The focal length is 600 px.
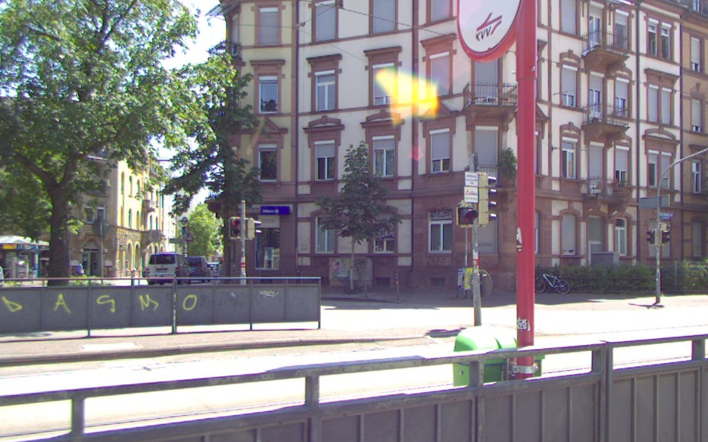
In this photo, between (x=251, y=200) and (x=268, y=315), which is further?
(x=251, y=200)

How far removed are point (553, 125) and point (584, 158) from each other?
2688 millimetres

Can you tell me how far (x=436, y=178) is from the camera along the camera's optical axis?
95.0 feet

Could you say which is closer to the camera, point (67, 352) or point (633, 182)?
point (67, 352)

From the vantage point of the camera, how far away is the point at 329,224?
1060 inches

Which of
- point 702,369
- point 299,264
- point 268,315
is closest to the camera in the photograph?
point 702,369

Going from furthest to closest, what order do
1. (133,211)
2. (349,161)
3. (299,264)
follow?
1. (133,211)
2. (299,264)
3. (349,161)

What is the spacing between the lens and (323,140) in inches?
1271

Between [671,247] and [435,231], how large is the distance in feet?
49.4

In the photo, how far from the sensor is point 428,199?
29232mm

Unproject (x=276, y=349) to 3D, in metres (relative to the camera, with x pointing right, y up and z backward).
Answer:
(-1.23, -1.98, -9.55)

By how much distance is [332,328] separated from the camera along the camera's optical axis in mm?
11558

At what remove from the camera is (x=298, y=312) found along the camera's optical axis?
12160mm

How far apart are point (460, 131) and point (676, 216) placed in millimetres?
15764

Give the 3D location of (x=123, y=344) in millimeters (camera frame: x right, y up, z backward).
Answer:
(-3434, -1785, -9098)

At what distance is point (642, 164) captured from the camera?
3300cm

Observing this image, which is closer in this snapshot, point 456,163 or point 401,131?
point 456,163

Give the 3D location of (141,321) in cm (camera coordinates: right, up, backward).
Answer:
(-382, -176, -1097)

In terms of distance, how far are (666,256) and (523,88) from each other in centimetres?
3570

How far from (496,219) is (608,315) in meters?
13.2

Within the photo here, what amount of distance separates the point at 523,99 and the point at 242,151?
31386 mm

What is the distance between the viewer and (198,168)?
92.6 feet

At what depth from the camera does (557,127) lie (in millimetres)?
30189
